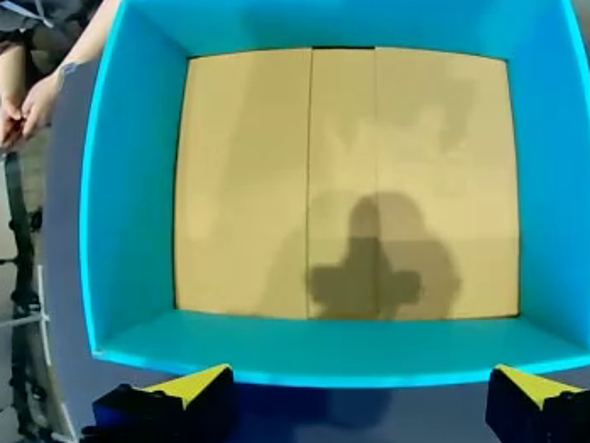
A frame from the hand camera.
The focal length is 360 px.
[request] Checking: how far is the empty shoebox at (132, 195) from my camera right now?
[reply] 29.6 cm
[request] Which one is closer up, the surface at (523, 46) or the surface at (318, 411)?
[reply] the surface at (523, 46)
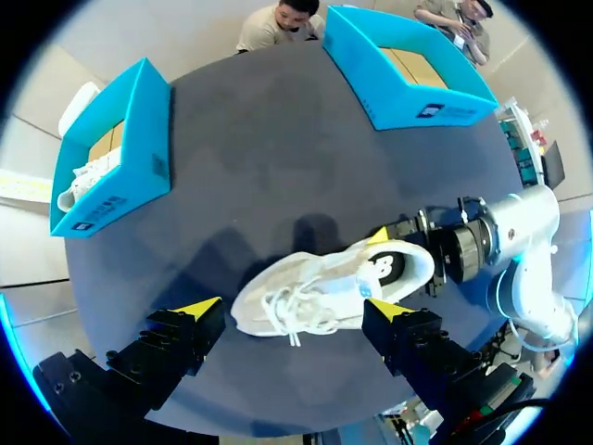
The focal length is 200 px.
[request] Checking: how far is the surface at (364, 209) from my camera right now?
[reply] 31.5 cm
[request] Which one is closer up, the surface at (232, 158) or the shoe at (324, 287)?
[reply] the shoe at (324, 287)
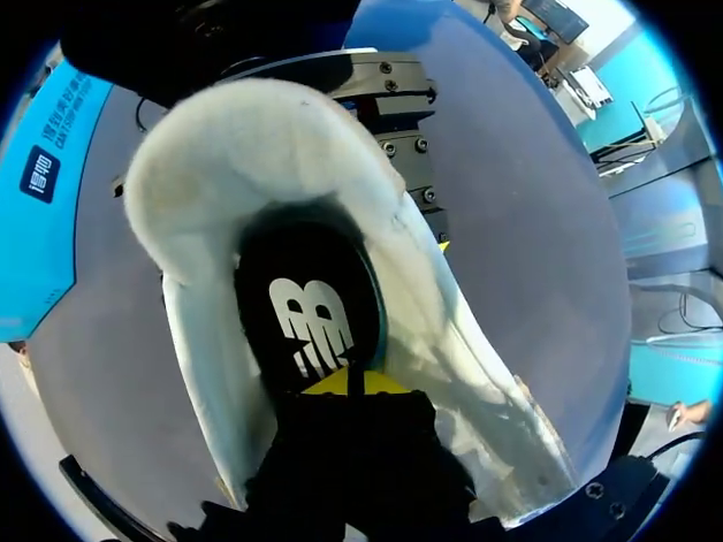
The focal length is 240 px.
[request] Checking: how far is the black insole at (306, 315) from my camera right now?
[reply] 9.8 cm
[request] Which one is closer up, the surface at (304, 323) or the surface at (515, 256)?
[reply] the surface at (304, 323)
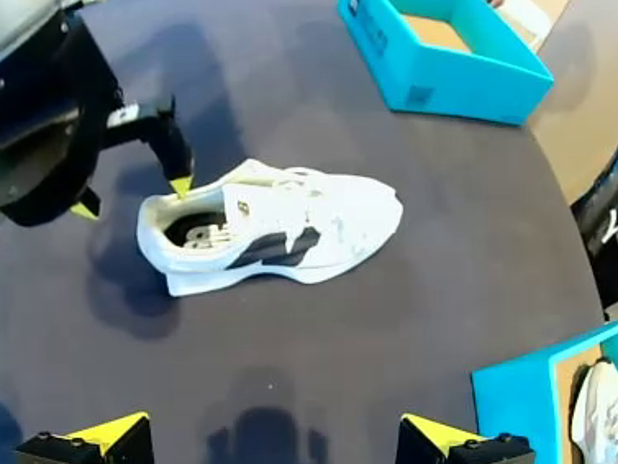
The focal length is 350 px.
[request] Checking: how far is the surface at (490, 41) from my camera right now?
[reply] 60.0 cm
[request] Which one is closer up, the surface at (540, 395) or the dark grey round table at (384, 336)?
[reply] the surface at (540, 395)
